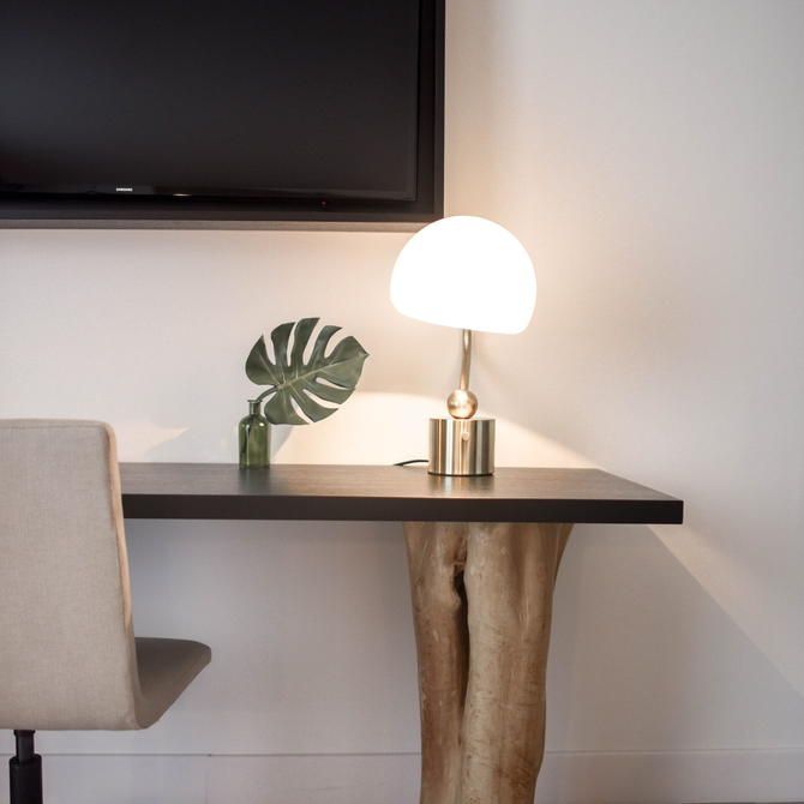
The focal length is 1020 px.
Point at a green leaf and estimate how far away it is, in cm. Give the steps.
Position in the image: (304, 373)
Edges: (252, 382), (367, 354)
Size in pixels = √((367 - 252)² + (382 - 354)²) = 118 px
Actual size ≈ 21.1 cm
Distance = focal length · actual size / size in pixels = 1020 · 21.1 / 118 = 182.4 cm
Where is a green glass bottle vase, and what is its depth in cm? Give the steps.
Position in the image: (255, 438)
Edges: (253, 400), (256, 468)
Size in pixels = √((256 - 253)² + (468 - 400)²) = 68 px
Actual size ≈ 12.4 cm
Distance = focal length · actual size / size in pixels = 1020 · 12.4 / 68 = 186.0 cm
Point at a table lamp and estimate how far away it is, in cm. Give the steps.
Position in the image: (466, 301)
Edges: (463, 474), (466, 215)
Size in pixels = √((466 - 463)² + (474 - 215)²) = 259 px
Actual size ≈ 43.3 cm
Distance = focal length · actual size / size in pixels = 1020 · 43.3 / 259 = 170.5 cm
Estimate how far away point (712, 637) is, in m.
2.000
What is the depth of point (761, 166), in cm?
199.1
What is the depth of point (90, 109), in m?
1.859
